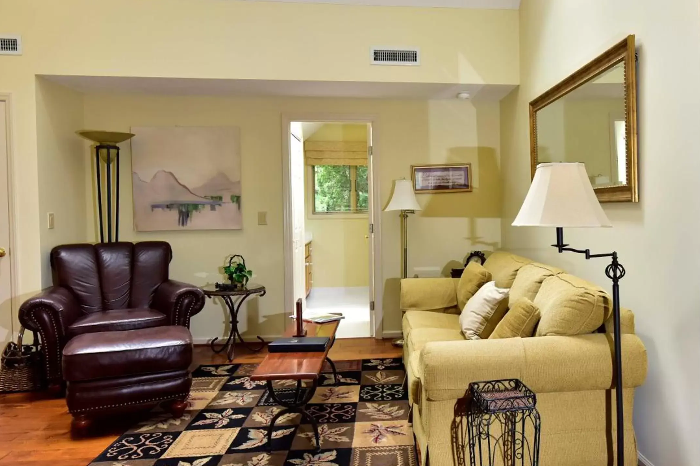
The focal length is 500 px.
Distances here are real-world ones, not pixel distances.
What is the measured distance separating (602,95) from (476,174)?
2.19 m

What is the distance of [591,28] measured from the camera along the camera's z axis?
2627 mm

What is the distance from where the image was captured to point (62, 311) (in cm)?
355

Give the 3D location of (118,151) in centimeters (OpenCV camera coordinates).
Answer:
(-205, -73, 466)

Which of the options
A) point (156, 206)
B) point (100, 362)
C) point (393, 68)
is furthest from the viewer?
point (156, 206)

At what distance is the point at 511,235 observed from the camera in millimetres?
4329

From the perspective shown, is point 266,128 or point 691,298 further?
point 266,128

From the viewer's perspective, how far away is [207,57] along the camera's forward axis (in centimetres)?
402

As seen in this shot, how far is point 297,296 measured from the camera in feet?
16.9

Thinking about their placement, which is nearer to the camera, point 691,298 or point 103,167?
point 691,298

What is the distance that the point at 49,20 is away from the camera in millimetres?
4004

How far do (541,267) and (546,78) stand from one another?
4.49 ft

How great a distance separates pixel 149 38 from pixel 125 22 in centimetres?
21

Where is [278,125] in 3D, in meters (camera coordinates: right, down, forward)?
(-0.66, -1.01, 4.74)

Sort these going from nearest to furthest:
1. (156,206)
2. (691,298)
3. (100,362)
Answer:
(691,298) < (100,362) < (156,206)

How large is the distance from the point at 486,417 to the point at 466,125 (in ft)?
10.6

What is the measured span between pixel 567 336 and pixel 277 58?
3.07 metres

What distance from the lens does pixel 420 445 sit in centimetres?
223

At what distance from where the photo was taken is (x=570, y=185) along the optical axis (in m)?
1.94

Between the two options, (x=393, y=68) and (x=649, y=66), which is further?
(x=393, y=68)

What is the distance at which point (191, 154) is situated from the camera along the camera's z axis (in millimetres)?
4736

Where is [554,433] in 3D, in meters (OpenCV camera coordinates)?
(0.89, 0.87, 2.08)

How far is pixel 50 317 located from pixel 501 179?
3.77 meters
